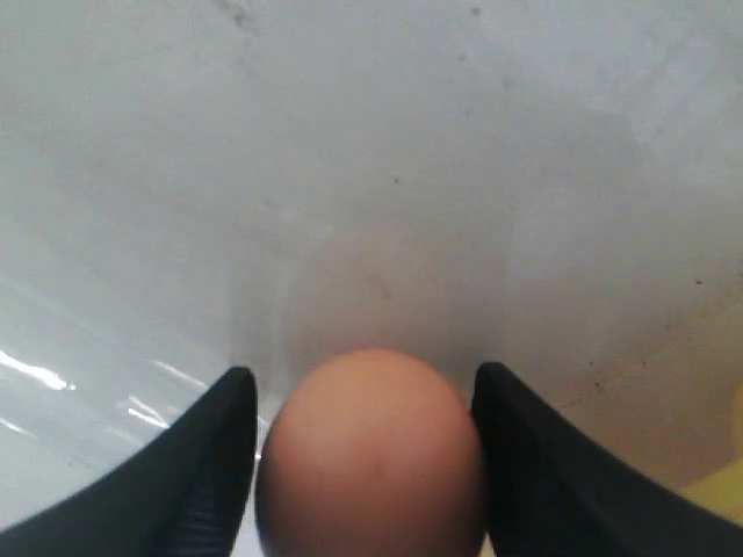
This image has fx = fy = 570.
Operator: How far does the brown egg at (368,458) sit from the gripper fingertips?
Robot: 2.6 cm
